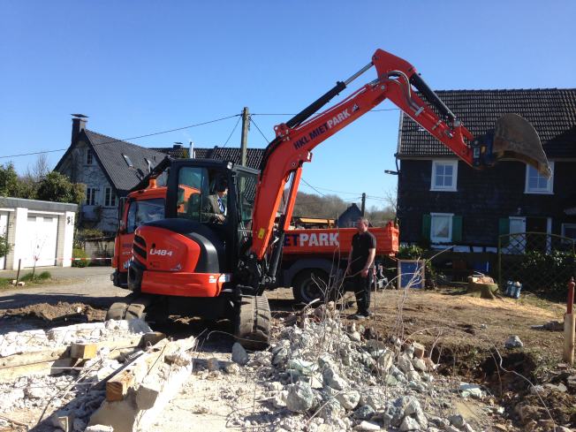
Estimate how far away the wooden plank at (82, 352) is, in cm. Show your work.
Opposite edges: (69, 350), (98, 350)
Real size ≈ 30.6 cm
Size in pixels = 98 - 69 = 29 px
Focal length ≈ 520 px
Depth = focal length * real size / size in pixels = 520 * 30.6 / 29 = 548.7 cm
